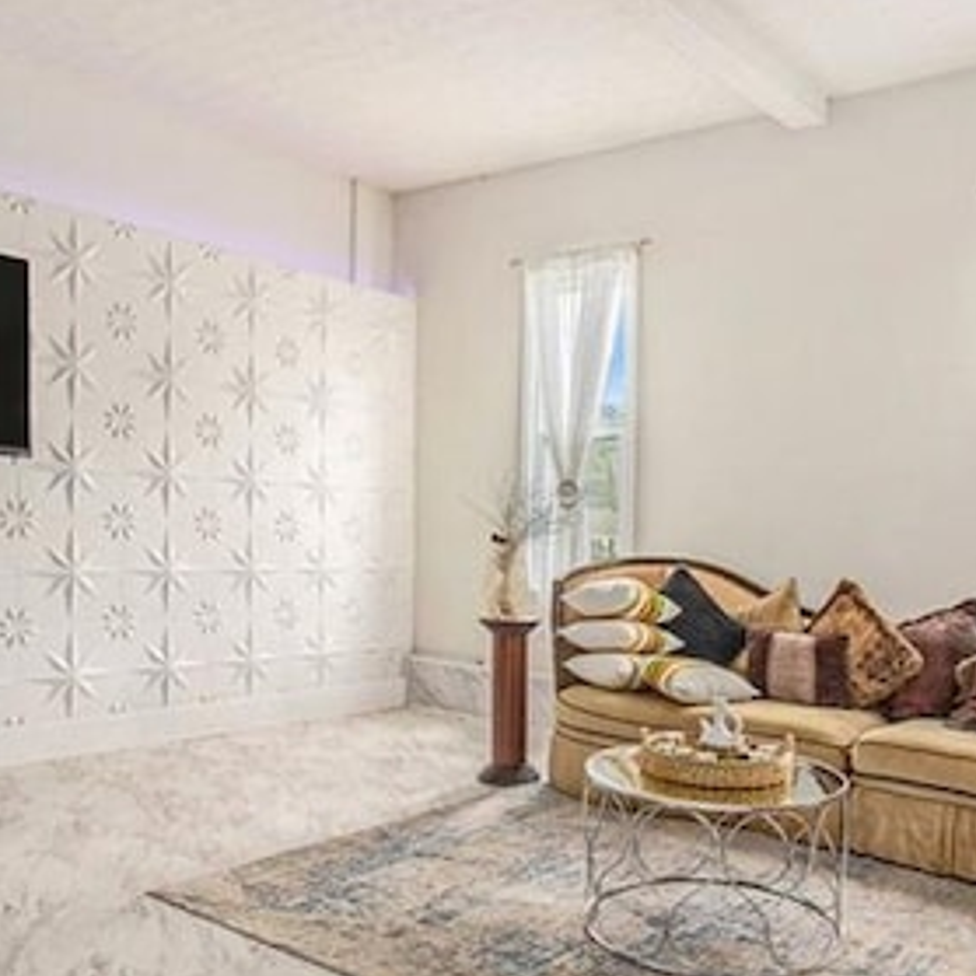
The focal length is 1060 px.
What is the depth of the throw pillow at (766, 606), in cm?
457.2
